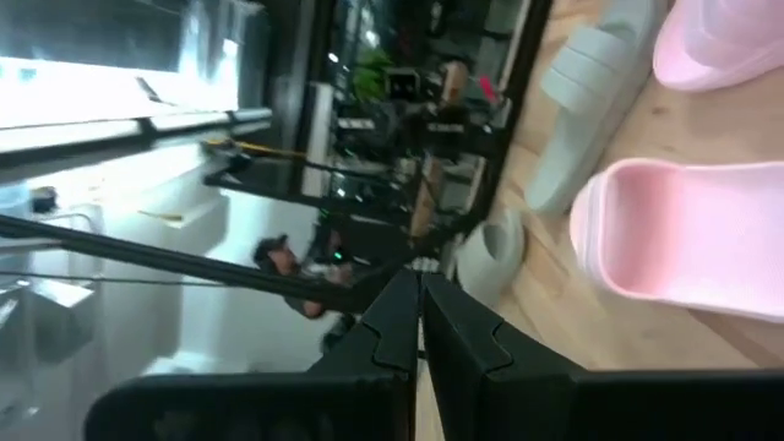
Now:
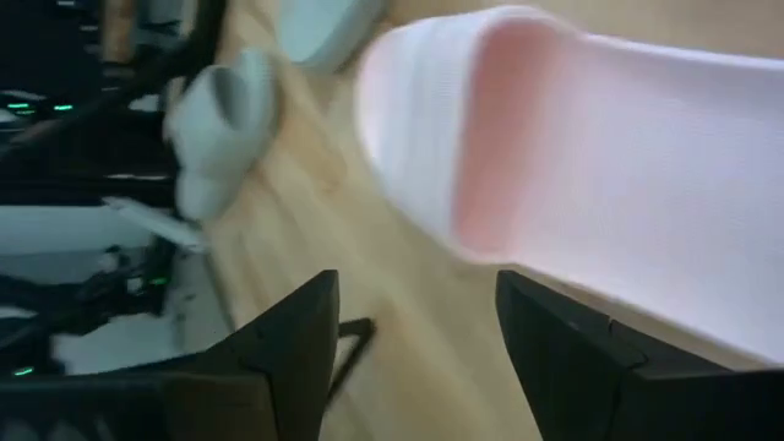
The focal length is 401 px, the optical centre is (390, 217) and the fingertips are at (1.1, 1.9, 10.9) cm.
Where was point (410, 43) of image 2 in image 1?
[590, 186]
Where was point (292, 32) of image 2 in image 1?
[534, 193]
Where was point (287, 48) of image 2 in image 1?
[530, 203]
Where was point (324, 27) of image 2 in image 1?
[554, 184]
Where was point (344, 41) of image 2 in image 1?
[568, 191]
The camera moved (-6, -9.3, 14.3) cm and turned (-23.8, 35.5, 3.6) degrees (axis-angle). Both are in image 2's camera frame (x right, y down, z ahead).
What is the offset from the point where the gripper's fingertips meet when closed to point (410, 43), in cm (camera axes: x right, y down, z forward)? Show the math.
In image 1: (590, 186)
Lens distortion: small
With the camera's turn undone = (590, 186) rotated by (23.8, -35.5, -3.6) degrees = (323, 4)
Disparity in x = 323 - 410 = -87 px
Pixels from centre = 323 - 390 = -67 px
Depth = (focal length · move right - pixels from centre · move ahead) / disparity = (401 · (-6) - (-67) · 14.3) / (-87) = (-2406 - (-958.1)) / (-87) = -1447.9 / (-87) = 16.6 cm
Right of the camera = (x - centre x) · depth / focal length = (410 - 390) · 16.6 / 401 = 0.8 cm
Down from the camera = (y - centre y) · depth / focal length = (43 - 217) · 16.6 / 401 = -7.2 cm
Offset = (right, down, depth) - fingertips = (0.8, -7.2, 16.6) - (1.1, 1.9, 10.9) = (-0.3, -9.1, 5.7) cm
Between the fingers? no
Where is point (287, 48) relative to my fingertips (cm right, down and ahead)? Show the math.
In image 1: (530, 203)
Lens distortion: small, but the point shifts too little to triangulate reliably
Depth by eye ≈ 29.3 cm
Right of the camera ≈ -7.6 cm
Down from the camera ≈ -12.5 cm
Offset = (right, down, depth) - fingertips = (-7.6, -12.5, 29.3) - (1.1, 1.9, 10.9) = (-8.7, -14.4, 18.4) cm
Between the fingers? no
